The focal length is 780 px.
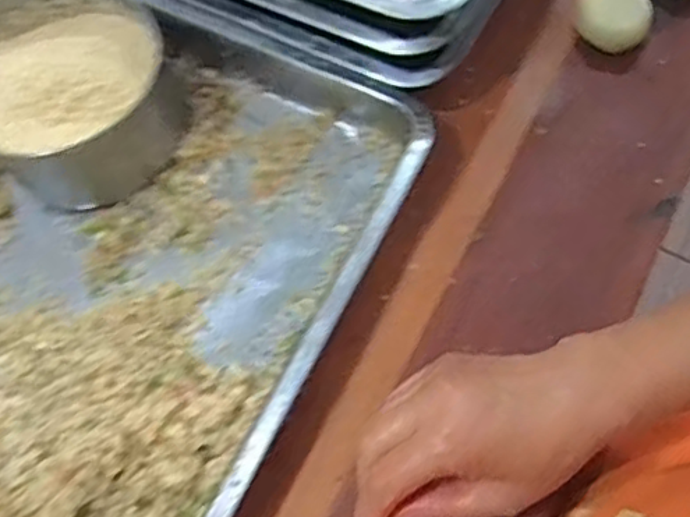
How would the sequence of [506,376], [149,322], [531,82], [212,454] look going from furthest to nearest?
[531,82] > [149,322] > [212,454] > [506,376]

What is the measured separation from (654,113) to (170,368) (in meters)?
0.384

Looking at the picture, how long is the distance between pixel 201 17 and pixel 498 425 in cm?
37.8

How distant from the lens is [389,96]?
53.1cm

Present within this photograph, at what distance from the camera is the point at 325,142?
573 millimetres

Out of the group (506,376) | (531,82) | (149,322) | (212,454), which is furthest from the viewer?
(531,82)

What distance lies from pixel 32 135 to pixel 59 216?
58 millimetres

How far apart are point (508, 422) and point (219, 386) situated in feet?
0.688

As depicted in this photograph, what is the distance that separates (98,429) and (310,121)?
0.253 metres

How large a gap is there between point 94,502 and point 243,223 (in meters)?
0.201

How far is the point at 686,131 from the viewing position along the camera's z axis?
0.544 meters

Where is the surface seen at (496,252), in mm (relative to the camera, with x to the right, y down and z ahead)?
(107, -4, 537)

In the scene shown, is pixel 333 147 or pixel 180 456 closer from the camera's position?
pixel 180 456

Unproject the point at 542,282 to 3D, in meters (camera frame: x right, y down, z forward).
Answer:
(0.137, 0.016, 0.527)

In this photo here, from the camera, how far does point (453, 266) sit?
0.541m

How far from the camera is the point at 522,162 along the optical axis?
56.0cm

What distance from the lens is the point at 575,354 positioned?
0.390 m

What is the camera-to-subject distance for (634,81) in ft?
1.862

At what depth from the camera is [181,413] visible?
19.18 inches

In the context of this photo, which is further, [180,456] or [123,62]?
[123,62]

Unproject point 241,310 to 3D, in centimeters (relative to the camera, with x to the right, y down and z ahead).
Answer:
(-6.9, 3.5, 53.5)

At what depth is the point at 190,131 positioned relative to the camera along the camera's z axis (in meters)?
0.585
